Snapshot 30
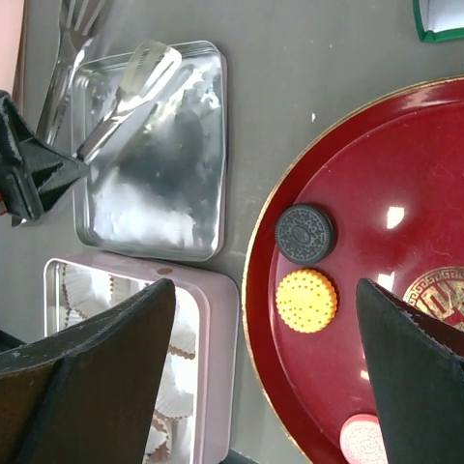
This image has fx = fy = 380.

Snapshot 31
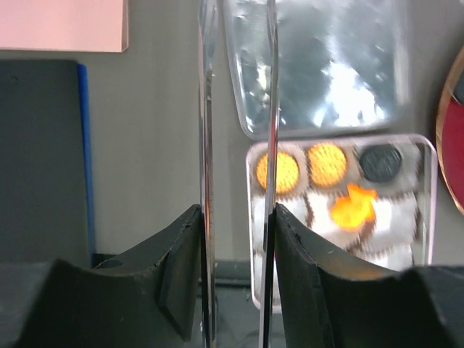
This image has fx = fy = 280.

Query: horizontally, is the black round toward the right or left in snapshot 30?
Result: right
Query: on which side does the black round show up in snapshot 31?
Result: right
